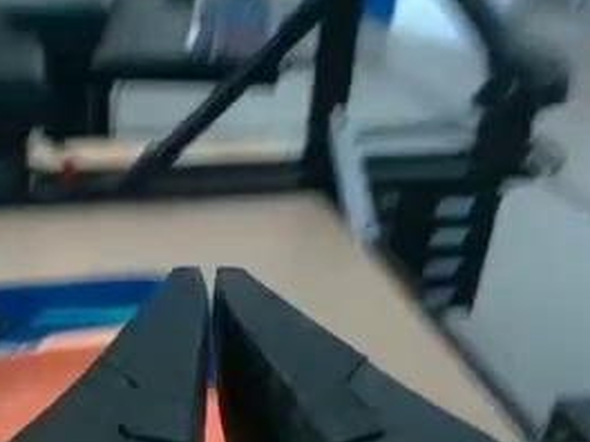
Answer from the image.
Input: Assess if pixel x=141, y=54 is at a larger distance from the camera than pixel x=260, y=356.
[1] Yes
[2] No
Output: [1] Yes
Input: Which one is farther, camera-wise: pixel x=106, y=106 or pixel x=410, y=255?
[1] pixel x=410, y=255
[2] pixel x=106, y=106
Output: [2] pixel x=106, y=106
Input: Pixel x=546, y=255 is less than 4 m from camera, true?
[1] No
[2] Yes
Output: [2] Yes
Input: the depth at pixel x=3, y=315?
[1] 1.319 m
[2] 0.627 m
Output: [2] 0.627 m
